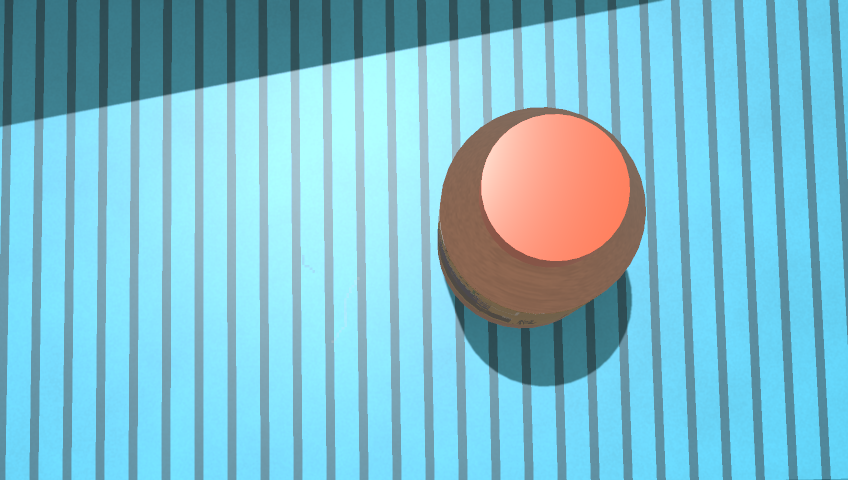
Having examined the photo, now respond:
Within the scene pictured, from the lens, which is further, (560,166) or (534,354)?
(534,354)

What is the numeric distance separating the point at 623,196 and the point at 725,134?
0.365ft

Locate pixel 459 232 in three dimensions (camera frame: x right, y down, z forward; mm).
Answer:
(8, -2, 309)

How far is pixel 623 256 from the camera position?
0.310 metres

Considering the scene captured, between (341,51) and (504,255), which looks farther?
(341,51)

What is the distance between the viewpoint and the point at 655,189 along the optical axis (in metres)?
0.385

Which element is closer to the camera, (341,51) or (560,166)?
(560,166)

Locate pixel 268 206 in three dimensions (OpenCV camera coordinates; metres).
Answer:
(-0.042, -0.009, 0.385)

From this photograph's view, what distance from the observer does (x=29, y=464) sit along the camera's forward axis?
0.377 m

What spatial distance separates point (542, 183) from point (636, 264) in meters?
0.104

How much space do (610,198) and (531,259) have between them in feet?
0.066

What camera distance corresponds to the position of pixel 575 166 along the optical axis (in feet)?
0.940

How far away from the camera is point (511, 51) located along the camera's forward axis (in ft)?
1.279

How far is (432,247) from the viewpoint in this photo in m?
0.383

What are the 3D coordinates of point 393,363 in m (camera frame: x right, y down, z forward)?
(-0.008, 0.033, 0.380)

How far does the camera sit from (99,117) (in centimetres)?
38.8

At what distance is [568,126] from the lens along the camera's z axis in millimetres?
288

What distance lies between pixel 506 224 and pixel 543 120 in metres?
0.023

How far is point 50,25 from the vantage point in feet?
1.282

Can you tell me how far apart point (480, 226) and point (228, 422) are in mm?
112

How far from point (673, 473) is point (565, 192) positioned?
12.1cm
